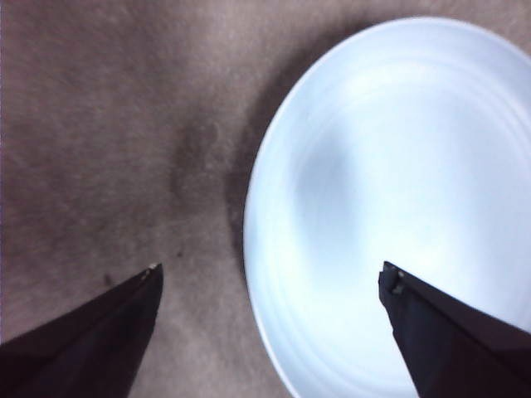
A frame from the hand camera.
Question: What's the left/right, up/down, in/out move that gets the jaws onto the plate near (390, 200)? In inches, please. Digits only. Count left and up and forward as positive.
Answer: (-2.4, +0.2, +2.6)

